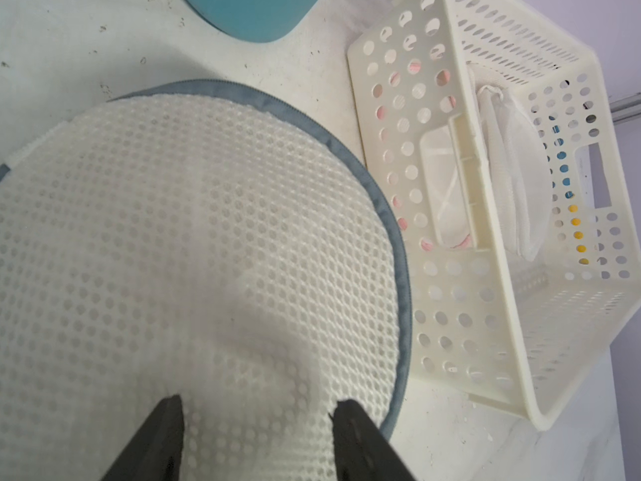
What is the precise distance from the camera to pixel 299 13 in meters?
0.189

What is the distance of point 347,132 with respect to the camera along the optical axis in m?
0.251

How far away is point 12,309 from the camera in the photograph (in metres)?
0.082

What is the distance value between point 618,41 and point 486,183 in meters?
0.603

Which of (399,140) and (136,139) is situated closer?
(136,139)

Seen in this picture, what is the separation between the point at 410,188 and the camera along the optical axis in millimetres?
231

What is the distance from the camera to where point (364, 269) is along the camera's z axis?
129 mm

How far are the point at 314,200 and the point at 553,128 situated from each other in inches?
17.60

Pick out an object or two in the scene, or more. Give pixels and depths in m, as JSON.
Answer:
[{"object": "laundry bag", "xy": [155, 243], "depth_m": 0.095}]

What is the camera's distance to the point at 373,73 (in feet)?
0.790

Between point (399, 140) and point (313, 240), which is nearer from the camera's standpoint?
point (313, 240)

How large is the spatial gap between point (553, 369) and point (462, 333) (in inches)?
3.17

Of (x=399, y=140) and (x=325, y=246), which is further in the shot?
(x=399, y=140)

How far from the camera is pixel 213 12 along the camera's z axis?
0.168m

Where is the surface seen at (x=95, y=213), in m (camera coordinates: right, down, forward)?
(-0.068, -0.008, 0.092)

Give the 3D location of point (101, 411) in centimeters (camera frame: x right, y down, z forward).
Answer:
(-5.9, 4.4, 8.4)

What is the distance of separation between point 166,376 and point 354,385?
6.2cm

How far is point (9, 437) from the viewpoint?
3.01 inches
